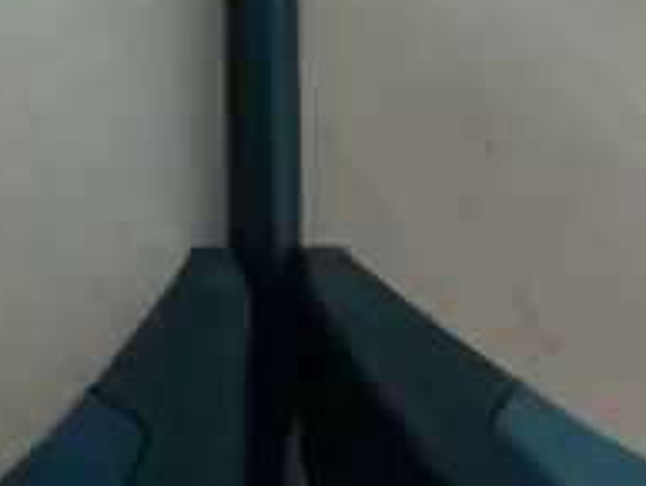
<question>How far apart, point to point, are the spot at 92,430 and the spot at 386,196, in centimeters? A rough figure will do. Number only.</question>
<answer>4</answer>
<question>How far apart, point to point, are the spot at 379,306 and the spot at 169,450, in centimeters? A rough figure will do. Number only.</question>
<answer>3</answer>
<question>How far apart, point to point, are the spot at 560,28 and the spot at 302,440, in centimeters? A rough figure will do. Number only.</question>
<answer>4</answer>
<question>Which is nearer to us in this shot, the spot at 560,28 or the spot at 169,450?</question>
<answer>spot at 169,450</answer>
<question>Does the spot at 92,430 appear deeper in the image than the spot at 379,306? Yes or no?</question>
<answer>no</answer>
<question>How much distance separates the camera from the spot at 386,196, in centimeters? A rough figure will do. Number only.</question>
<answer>10</answer>
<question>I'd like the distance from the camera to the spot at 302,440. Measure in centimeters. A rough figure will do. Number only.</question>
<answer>10</answer>
